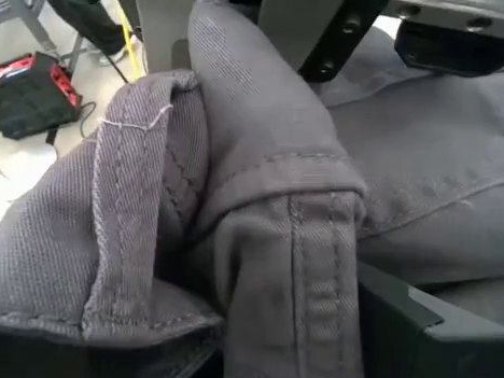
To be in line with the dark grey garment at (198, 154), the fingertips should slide 1.1 centimeters to the left.
